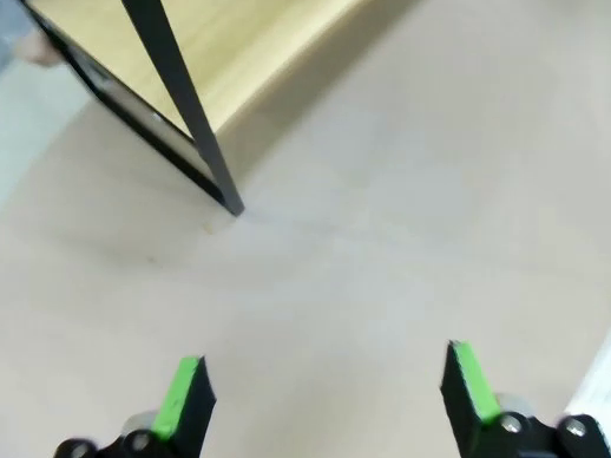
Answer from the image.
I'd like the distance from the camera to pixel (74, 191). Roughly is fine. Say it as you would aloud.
thirty-eight centimetres

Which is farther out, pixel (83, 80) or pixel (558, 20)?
pixel (558, 20)

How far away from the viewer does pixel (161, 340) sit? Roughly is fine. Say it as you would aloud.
thirty-five centimetres

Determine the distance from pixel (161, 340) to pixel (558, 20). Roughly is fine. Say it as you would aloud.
sixty centimetres

